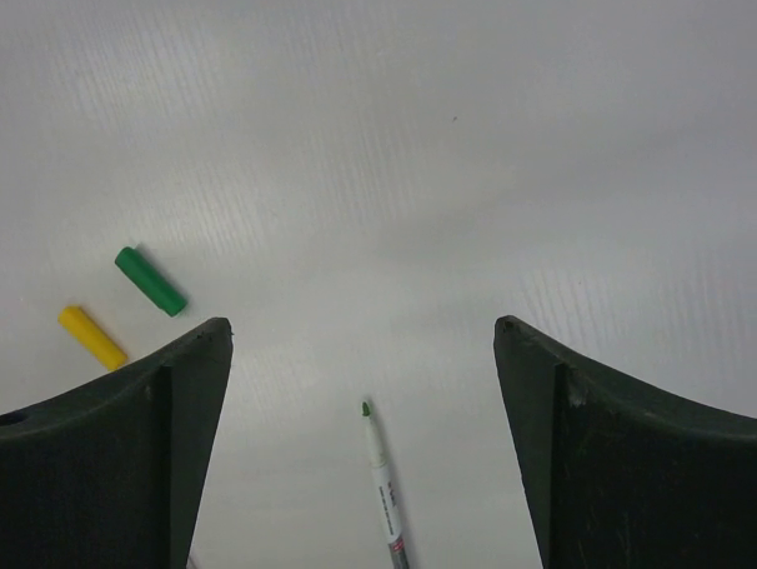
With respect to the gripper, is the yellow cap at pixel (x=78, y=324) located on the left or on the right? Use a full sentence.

The yellow cap at pixel (x=78, y=324) lies to the gripper's left.

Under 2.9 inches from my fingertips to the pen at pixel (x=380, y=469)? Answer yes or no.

no

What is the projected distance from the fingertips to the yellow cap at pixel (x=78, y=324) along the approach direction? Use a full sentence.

Along the tool axis, the yellow cap at pixel (x=78, y=324) sits beyond the tool tip by 2.5 inches.

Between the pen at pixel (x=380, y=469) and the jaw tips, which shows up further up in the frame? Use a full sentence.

The jaw tips are further up in the frame.

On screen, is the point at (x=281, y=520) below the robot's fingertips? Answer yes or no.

Yes.

